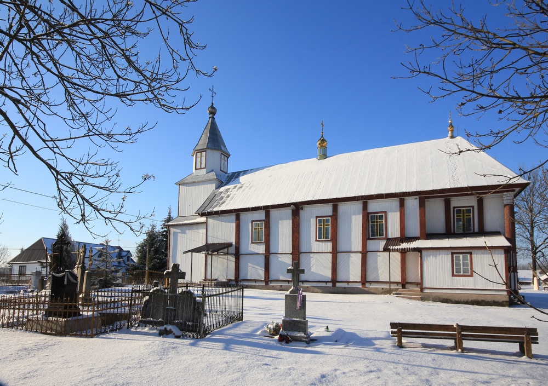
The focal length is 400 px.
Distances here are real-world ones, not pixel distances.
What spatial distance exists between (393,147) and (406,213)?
727cm

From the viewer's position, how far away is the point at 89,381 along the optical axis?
738 cm

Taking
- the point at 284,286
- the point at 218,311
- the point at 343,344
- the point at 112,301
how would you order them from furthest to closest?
the point at 284,286 > the point at 218,311 > the point at 112,301 > the point at 343,344

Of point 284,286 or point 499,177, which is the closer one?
point 499,177

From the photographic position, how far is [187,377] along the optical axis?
771cm

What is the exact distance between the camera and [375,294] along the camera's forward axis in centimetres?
2302

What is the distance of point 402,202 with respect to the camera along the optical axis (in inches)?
920

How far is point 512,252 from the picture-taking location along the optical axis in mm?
21141

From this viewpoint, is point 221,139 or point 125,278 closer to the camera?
point 125,278

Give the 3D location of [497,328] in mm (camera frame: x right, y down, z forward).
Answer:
(5313, 3225, 9453)

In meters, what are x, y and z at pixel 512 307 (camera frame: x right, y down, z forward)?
(11.31, 5.43, 18.88)

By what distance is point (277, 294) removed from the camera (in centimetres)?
2422

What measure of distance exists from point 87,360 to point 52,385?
1628mm

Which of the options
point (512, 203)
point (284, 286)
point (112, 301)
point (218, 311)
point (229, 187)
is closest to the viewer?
point (112, 301)

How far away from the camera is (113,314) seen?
12.5m

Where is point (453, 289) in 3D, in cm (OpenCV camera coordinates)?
(904, 486, 2006)

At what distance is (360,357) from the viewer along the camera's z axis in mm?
9102

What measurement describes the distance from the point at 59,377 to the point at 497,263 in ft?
62.8

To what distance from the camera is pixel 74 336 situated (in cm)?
1130

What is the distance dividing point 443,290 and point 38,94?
19.8m

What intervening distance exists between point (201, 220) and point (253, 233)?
612 centimetres

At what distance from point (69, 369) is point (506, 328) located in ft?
32.0

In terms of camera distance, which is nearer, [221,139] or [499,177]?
[499,177]
